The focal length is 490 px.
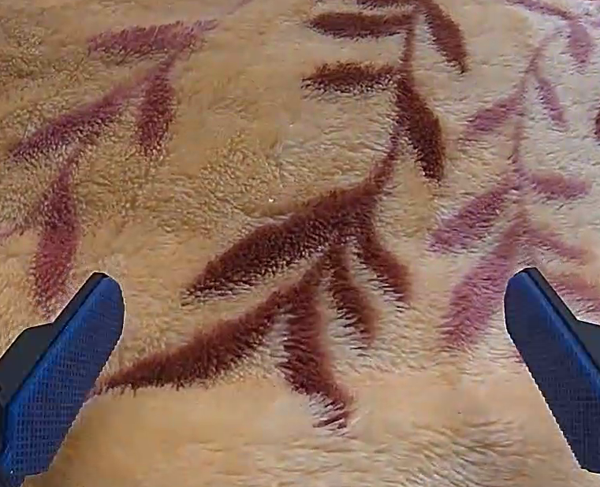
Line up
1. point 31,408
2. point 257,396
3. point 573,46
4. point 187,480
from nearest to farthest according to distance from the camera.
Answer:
point 31,408
point 187,480
point 257,396
point 573,46

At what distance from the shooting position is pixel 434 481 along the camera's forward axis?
0.333 feet

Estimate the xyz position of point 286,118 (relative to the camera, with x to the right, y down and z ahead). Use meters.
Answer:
(-0.005, -0.044, 0.168)

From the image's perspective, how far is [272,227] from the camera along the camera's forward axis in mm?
152

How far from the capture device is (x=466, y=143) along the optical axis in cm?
17.4

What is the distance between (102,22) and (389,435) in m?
0.19

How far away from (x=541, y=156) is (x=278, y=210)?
10.7 cm

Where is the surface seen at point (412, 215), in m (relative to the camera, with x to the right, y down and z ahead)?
(0.037, -0.009, 0.158)

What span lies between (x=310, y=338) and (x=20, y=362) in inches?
3.02

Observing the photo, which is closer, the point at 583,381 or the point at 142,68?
the point at 583,381

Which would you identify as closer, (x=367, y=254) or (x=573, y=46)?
(x=367, y=254)

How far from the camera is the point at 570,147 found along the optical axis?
17.8cm

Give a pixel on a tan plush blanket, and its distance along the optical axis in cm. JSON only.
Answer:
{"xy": [274, 107], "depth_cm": 16.9}

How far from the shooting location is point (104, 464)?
0.10 metres

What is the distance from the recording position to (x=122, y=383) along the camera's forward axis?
0.395ft

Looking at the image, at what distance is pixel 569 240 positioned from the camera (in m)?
0.16

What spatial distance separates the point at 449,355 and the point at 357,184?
0.06m

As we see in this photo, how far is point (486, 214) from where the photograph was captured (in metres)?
0.16
